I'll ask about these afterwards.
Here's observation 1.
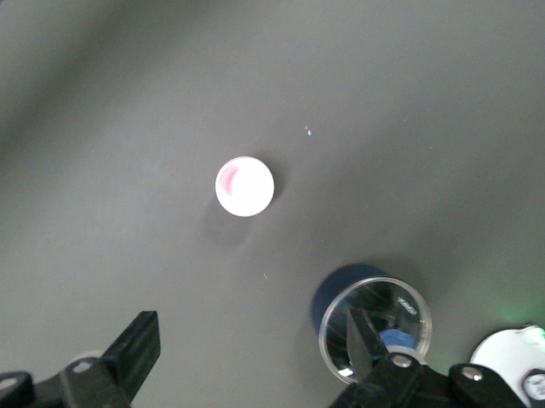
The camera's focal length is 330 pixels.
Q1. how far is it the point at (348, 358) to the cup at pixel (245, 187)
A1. My estimate is 12 in.

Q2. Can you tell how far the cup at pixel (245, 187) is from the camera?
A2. 19 in or so.

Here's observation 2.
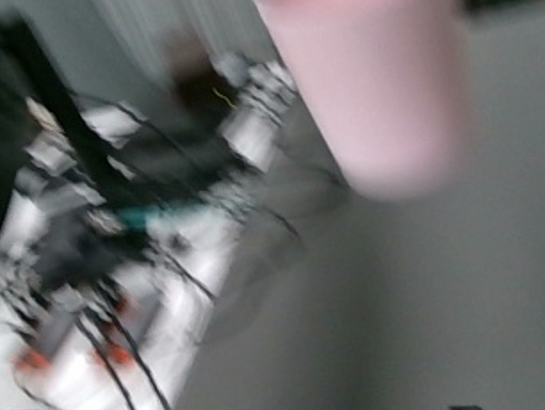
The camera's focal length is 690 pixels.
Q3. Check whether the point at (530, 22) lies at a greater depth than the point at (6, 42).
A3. Yes

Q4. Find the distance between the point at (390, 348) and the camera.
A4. The camera is 24 in from the point at (390, 348).

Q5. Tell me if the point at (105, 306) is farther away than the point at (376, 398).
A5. Yes

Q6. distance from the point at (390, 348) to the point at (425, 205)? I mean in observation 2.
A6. 8 in

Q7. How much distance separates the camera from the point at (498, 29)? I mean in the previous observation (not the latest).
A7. It's about 21 in away.

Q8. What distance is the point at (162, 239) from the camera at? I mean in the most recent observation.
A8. Its depth is about 34 in.

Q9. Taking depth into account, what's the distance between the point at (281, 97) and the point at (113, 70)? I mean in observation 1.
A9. Roughly 10 in in a straight line.

